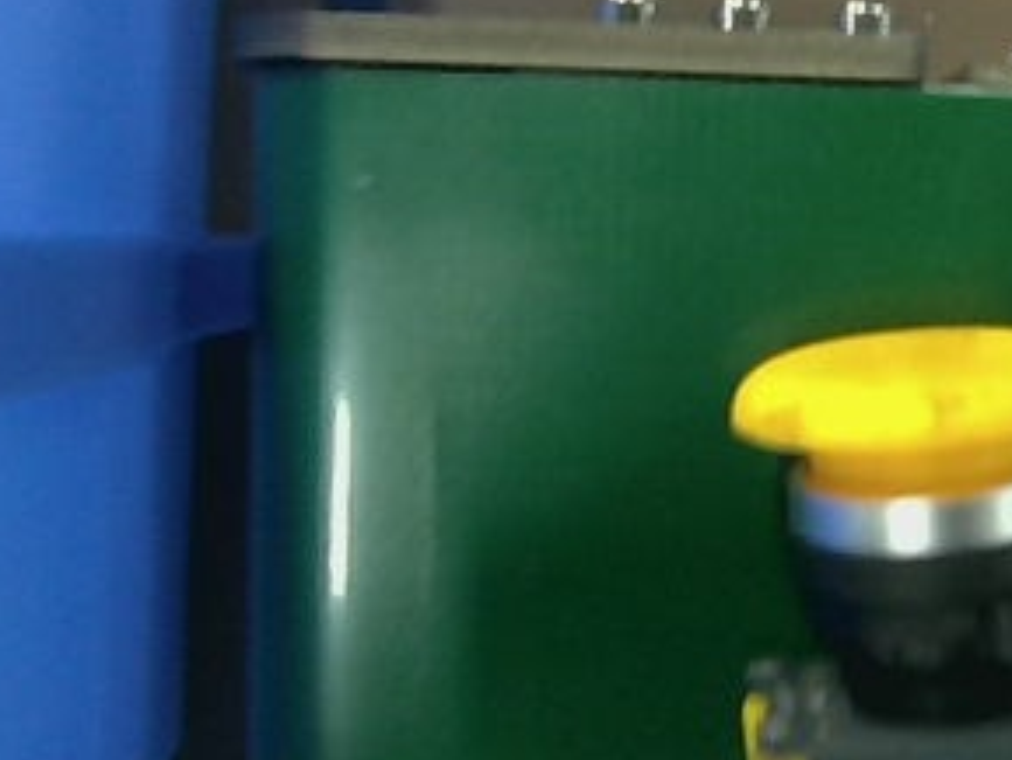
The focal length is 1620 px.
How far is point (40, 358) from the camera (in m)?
0.17
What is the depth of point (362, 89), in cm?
18.4
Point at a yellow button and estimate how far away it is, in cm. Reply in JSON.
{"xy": [915, 411], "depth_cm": 17.9}
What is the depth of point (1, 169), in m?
0.16
